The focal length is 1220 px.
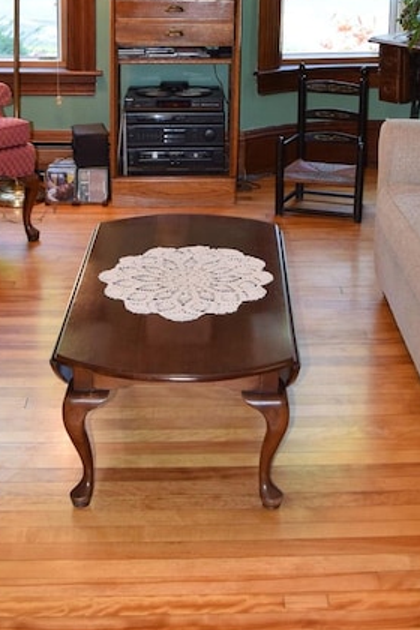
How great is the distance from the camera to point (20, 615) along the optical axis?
2848 mm

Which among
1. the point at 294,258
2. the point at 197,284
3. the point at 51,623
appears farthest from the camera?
the point at 294,258

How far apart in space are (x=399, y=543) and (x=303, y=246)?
2256mm

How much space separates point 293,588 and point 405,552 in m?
0.32

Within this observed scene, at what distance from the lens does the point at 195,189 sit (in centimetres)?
576

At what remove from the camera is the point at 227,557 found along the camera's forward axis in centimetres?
307

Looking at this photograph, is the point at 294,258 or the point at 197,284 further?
the point at 294,258

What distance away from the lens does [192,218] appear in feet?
13.7

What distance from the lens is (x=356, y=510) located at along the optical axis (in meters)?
3.27

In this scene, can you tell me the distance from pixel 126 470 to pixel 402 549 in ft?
2.66

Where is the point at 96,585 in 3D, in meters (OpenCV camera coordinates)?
(-0.26, 0.63, 2.96)

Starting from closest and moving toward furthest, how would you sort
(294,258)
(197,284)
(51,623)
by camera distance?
(51,623)
(197,284)
(294,258)

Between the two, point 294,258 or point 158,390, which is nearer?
point 158,390

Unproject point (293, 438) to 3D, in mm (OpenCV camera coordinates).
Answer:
(243, 356, 3618)

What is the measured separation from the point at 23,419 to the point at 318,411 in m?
0.89

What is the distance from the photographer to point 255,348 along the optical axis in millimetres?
3185

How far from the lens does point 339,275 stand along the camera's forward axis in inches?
192

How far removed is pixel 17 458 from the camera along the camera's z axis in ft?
11.5

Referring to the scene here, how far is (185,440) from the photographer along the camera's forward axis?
11.9 feet

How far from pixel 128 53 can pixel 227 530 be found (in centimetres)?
303

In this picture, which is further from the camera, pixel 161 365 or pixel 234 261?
pixel 234 261

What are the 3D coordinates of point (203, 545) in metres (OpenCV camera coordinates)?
(-0.02, 0.57, 3.12)

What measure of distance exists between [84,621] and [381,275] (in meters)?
2.07
